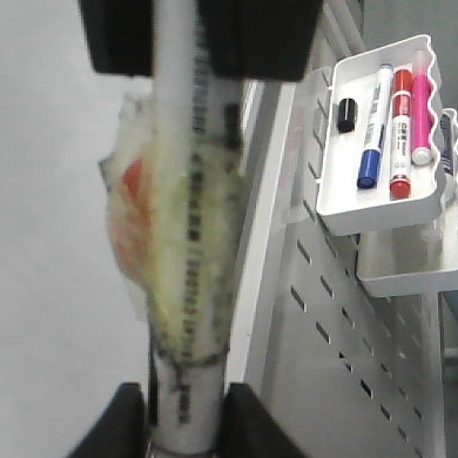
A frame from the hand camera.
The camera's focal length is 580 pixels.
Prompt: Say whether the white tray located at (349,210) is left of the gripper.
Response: No

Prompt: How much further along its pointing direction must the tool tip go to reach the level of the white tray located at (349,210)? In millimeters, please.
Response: Along the gripper's pointing direction, the white tray located at (349,210) lies ahead of the fingertips by 317 millimeters.

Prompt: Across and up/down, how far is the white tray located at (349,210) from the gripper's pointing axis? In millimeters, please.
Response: The in-plane displacement from the gripper axis to the white tray located at (349,210) amounts to 128 millimeters to the right and 46 millimeters down.

